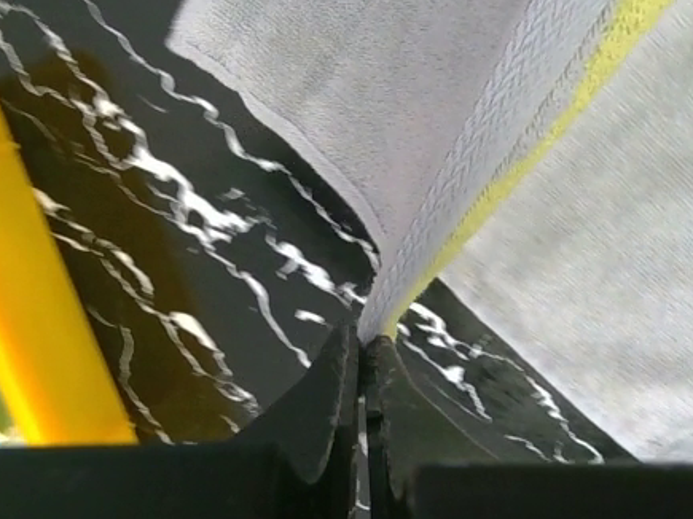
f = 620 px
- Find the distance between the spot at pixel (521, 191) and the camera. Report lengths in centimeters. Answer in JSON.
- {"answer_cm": 22.7}
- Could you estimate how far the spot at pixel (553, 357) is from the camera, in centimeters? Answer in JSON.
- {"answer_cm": 24.0}
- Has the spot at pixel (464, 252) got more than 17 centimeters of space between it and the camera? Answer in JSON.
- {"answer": true}
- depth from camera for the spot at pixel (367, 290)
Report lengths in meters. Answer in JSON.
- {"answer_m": 0.262}
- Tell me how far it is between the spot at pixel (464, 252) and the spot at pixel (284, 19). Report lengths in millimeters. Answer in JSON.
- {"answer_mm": 112}
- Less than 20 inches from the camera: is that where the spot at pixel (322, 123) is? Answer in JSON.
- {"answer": true}
